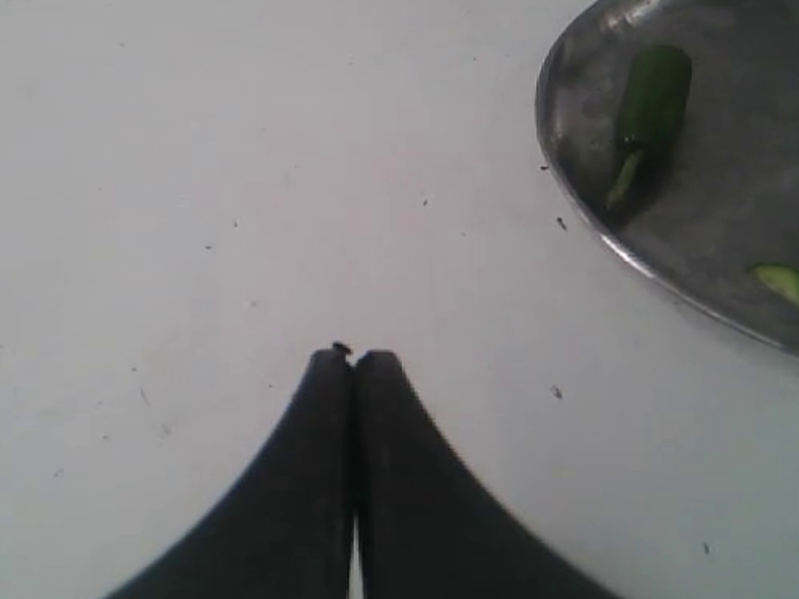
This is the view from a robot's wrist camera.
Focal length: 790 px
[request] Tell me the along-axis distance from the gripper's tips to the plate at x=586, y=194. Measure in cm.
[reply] 18.9cm.
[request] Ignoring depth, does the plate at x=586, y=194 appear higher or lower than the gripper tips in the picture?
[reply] Higher.
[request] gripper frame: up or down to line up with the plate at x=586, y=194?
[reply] Down.
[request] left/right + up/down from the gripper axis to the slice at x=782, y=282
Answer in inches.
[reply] 5.8in to the right; 2.0in down.
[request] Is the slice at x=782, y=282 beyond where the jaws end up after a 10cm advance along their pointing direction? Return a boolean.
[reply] True
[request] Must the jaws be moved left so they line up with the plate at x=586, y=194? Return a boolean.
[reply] False
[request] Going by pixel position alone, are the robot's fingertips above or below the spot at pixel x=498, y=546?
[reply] Above.
